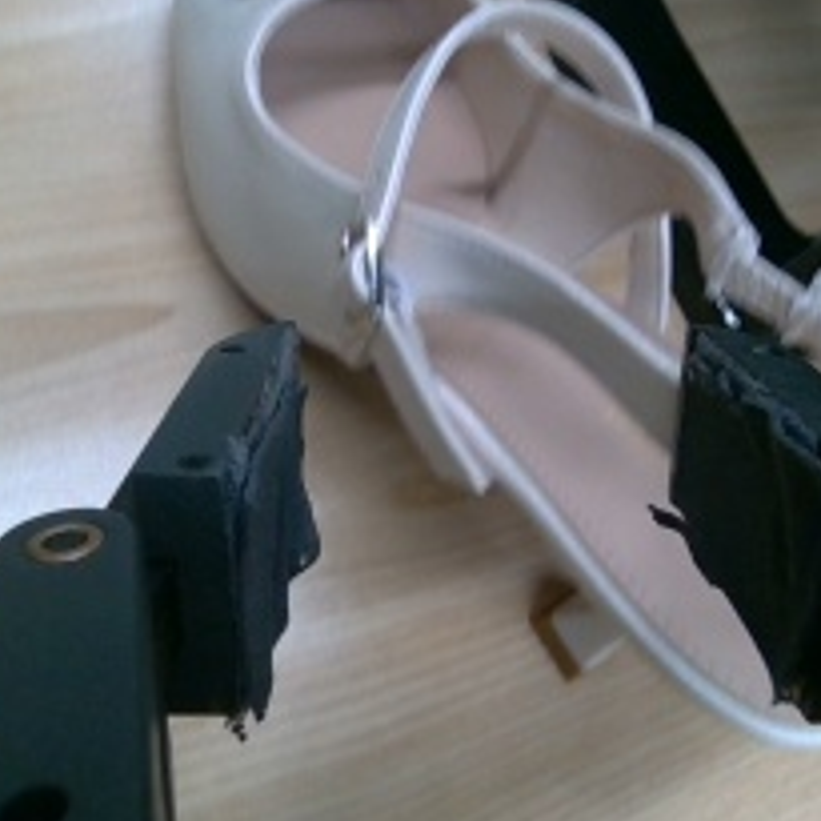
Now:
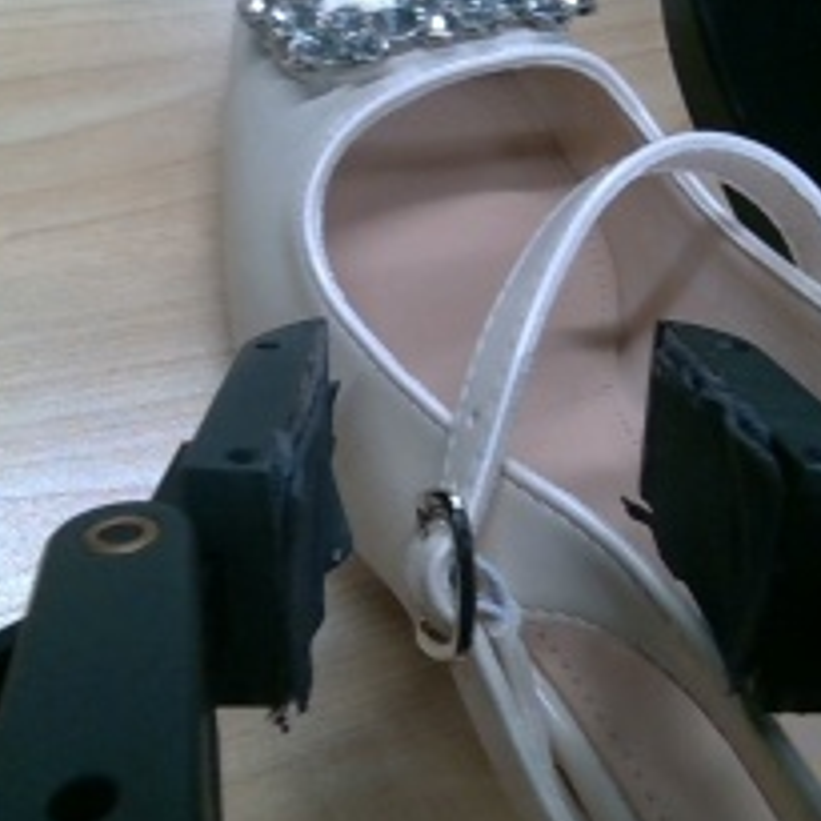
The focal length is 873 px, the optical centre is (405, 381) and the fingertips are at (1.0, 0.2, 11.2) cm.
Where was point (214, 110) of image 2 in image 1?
[161, 26]
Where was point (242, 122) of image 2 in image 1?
[190, 22]
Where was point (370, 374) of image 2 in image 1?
[301, 178]
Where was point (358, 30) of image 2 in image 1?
out of view
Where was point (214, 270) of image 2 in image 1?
[172, 145]
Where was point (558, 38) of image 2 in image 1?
out of view
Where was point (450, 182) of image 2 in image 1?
[352, 76]
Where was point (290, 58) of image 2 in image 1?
out of view
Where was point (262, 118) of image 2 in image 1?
[206, 16]
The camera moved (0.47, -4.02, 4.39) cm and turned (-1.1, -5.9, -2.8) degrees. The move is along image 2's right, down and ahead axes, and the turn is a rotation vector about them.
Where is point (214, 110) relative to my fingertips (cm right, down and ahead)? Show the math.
In image 1: (161, 26)
Lens distortion: small
Corrected for the turn = (161, 26) rotated by (1.1, 5.9, 2.8) degrees = (272, 5)
Parallax in y = 5 − 110 = -105 px
Pixels from centre = 5 − 381 = -376 px
Depth = (focal length × move down − pixels from centre × move ahead) ÷ parallax = (873 × (-4.02) − (-376) × 4.39) ÷ (-105) = (-3509.46 − (-1650.64)) ÷ (-105) = -1858.82 ÷ (-105) = 17.7 cm
Right of the camera = (x − centre x) × depth ÷ focal length = (214 − 405) × 17.7 ÷ 873 = -3.9 cm
Down from the camera = (y − centre y) × depth ÷ focal length = (110 − 381) × 17.7 ÷ 873 = -5.5 cm
From the fingertips = (right, down, depth) − fingertips = (-3.9, -5.5, 17.7) − (1.0, 0.2, 11.2) = (-4.9, -5.7, 6.5) cm
Between the fingers? no
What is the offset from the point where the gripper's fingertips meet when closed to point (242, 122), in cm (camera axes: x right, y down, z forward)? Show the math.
In image 1: (190, 22)
Lens distortion: small
Corrected for the turn = (190, 22) rotated by (1.1, 5.9, 2.8) degrees = (300, 1)
Parallax in y = 1 − 122 = -121 px
Pixels from centre = 1 − 381 = -380 px
Depth = (focal length × move down − pixels from centre × move ahead) ÷ parallax = (873 × (-4.02) − (-380) × 4.39) ÷ (-121) = (-3509.46 − (-1668.2)) ÷ (-121) = -1841.26 ÷ (-121) = 15.2 cm
Right of the camera = (x − centre x) × depth ÷ focal length = (242 − 405) × 15.2 ÷ 873 = -2.8 cm
Down from the camera = (y − centre y) × depth ÷ focal length = (122 − 381) × 15.2 ÷ 873 = -4.5 cm
From the fingertips = (right, down, depth) − fingertips = (-2.8, -4.5, 15.2) − (1.0, 0.2, 11.2) = (-3.8, -4.7, 4.0) cm
Between the fingers? no
